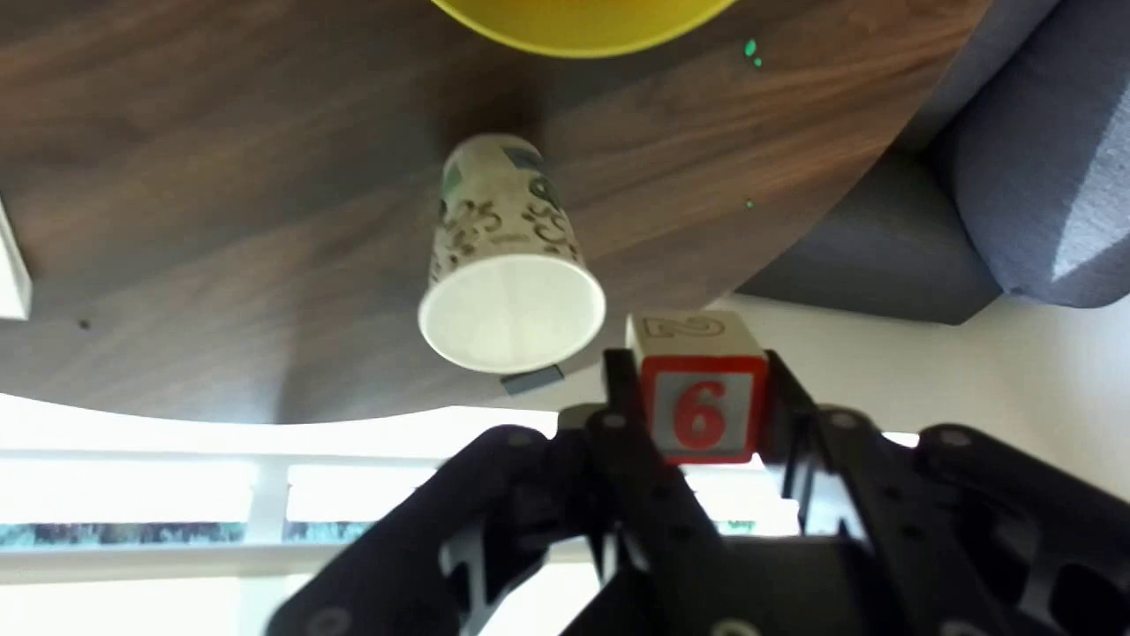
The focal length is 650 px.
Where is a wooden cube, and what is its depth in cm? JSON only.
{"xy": [700, 356], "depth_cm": 14.7}
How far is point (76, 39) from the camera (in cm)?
29.4
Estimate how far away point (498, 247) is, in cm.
28.4
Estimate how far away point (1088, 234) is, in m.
1.077
